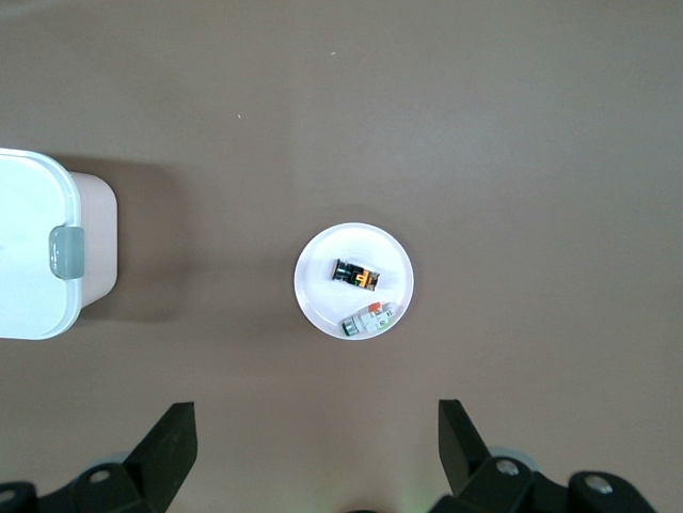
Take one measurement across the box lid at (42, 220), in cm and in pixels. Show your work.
Physical size: about 22.8 cm
Edges: (42, 155), (42, 338)
Apparent size = 338 - 155 = 183 px
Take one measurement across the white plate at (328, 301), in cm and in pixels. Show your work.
Physical size: about 18.6 cm
Edges: (295, 281), (413, 281)
Apparent size = 413 - 295 = 118 px
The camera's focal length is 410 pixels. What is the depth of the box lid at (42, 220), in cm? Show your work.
Depth = focal length * physical size / apparent size = 410 * 22.8 / 183 = 51.1 cm
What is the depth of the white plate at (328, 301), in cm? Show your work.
Depth = focal length * physical size / apparent size = 410 * 18.6 / 118 = 64.6 cm
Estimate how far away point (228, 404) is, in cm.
69.7
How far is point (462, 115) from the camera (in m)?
0.616
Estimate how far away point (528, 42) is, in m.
0.598
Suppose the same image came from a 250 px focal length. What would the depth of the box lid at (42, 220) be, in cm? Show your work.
Depth = focal length * physical size / apparent size = 250 * 22.8 / 183 = 31.1 cm
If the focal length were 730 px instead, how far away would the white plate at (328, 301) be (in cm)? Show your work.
Depth = focal length * physical size / apparent size = 730 * 18.6 / 118 = 115.1 cm
